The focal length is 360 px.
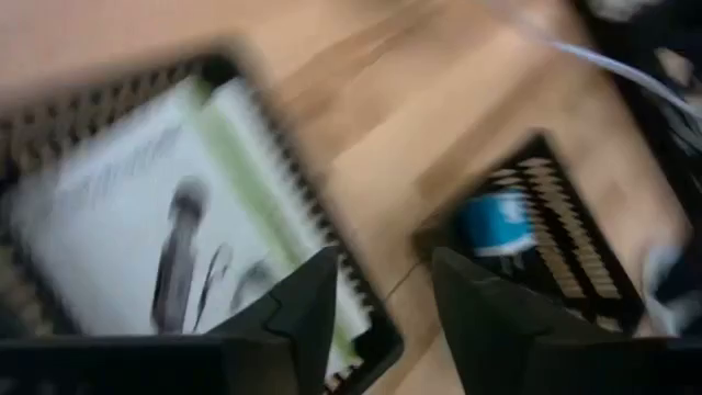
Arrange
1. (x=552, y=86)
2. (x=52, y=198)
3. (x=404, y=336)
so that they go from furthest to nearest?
(x=552, y=86)
(x=404, y=336)
(x=52, y=198)

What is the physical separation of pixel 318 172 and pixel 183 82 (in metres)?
0.078

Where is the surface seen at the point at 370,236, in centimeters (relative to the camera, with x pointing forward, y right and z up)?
(20.4, 0.9, -2.0)

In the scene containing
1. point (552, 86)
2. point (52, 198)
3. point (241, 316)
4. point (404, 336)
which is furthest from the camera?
point (552, 86)

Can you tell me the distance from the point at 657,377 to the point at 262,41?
20.1 centimetres

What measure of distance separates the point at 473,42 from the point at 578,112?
12.3 centimetres

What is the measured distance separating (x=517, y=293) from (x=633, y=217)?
0.334 metres

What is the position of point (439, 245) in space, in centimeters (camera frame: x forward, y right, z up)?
(22.3, 5.3, -2.8)

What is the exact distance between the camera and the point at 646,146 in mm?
348

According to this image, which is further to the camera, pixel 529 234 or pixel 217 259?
pixel 529 234

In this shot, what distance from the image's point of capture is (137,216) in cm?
15.3

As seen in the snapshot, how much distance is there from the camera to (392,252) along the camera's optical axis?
20.9 centimetres

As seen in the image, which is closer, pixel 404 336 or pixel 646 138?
pixel 404 336

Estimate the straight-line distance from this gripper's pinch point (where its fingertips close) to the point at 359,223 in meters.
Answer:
0.093

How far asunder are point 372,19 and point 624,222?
11.14 inches

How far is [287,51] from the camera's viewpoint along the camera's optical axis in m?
0.195

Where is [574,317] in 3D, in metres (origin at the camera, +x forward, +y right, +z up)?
(0.065, 0.040, -0.021)

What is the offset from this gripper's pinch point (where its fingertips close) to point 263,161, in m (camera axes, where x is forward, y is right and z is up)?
(0.071, -0.056, 0.039)

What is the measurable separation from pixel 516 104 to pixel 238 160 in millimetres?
212

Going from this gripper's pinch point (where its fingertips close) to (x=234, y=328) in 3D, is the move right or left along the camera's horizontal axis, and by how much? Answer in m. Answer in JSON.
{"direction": "left", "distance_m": 0.030}

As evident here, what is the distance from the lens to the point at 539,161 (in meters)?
0.223

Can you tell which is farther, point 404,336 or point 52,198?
point 404,336

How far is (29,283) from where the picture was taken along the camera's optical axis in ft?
0.403

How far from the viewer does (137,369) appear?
35mm

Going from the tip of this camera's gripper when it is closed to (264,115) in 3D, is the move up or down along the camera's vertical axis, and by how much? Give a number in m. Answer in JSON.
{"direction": "up", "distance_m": 0.063}

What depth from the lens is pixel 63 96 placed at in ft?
0.463

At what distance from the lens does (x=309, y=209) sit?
7.39 inches
